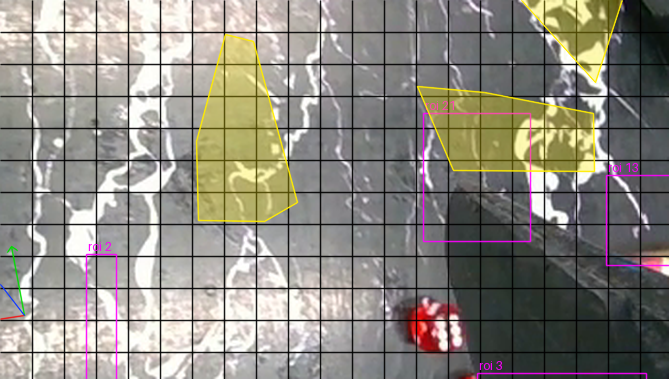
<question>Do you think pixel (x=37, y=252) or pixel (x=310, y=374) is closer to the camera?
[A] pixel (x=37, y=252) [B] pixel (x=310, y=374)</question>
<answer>A</answer>
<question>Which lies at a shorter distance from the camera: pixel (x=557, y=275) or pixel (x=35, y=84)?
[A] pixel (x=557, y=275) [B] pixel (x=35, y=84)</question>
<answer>A</answer>
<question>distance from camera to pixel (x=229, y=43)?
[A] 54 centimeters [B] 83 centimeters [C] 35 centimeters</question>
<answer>C</answer>
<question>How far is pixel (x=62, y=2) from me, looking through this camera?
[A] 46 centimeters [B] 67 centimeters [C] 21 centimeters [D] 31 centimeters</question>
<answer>D</answer>
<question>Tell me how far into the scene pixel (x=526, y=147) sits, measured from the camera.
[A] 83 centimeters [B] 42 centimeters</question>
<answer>B</answer>
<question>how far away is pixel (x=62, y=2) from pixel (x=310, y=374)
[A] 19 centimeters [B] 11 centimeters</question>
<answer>A</answer>
